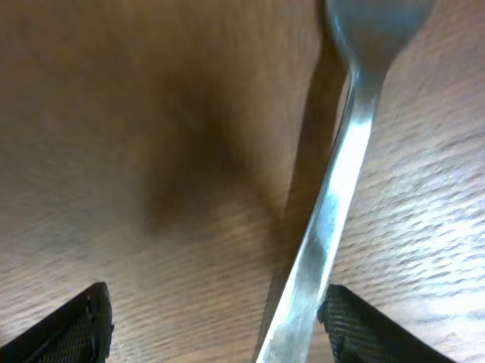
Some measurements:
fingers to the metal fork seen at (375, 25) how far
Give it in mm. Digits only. 84
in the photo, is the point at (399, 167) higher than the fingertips yes
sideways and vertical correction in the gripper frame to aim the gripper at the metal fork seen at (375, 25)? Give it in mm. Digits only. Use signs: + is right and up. [39, 73]
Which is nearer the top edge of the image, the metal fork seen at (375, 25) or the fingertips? the metal fork seen at (375, 25)
